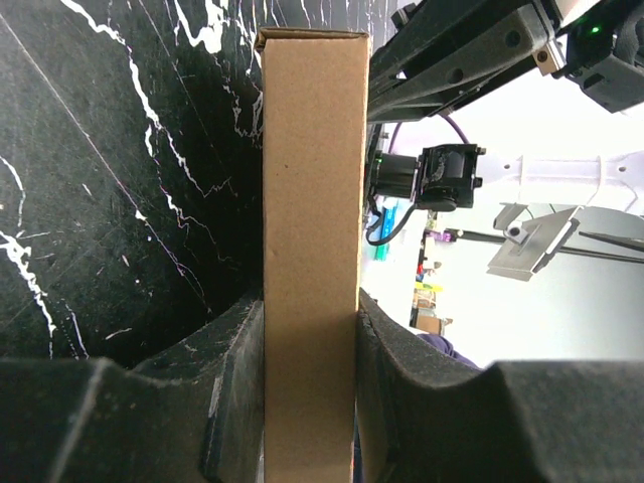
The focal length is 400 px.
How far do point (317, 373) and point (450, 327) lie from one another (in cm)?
299.1

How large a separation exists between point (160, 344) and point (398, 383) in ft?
0.286

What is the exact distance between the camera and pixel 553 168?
480 millimetres

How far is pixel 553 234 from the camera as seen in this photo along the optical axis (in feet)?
2.943

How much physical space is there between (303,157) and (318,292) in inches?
1.53

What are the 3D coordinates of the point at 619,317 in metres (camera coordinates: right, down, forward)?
(2.187, 0.526, 2.796)

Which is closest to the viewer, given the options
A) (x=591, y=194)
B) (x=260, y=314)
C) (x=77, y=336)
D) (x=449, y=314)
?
(x=77, y=336)

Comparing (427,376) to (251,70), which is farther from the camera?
(251,70)

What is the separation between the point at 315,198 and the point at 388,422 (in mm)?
61

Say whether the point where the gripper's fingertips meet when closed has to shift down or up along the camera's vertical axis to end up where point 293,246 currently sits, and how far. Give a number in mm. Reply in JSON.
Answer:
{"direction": "up", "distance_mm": 18}

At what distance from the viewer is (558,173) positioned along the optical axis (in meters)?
0.477

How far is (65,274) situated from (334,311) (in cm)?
6.9

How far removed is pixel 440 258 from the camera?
317.7 centimetres

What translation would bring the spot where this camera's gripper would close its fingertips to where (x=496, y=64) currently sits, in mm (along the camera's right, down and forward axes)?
(99, -115, 60)

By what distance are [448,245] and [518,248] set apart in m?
2.256

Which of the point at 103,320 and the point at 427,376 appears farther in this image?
the point at 103,320

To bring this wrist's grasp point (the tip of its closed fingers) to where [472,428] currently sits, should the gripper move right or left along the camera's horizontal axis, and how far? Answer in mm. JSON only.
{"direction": "right", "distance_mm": 20}

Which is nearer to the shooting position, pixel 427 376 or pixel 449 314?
pixel 427 376

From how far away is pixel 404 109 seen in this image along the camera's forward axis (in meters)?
0.275

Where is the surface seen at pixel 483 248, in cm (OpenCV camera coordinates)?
(136.3, 3.1, 317.3)

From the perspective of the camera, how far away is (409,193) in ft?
1.846

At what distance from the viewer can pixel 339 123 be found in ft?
0.352

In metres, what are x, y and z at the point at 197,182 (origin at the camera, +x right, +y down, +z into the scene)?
(-0.039, -0.021, 0.132)

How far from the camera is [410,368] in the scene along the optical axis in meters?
0.072

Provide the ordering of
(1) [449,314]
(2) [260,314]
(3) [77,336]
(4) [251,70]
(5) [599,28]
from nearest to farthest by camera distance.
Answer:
1. (3) [77,336]
2. (2) [260,314]
3. (4) [251,70]
4. (5) [599,28]
5. (1) [449,314]

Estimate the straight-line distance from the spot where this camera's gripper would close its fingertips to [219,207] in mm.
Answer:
47

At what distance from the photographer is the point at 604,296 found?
9.388ft
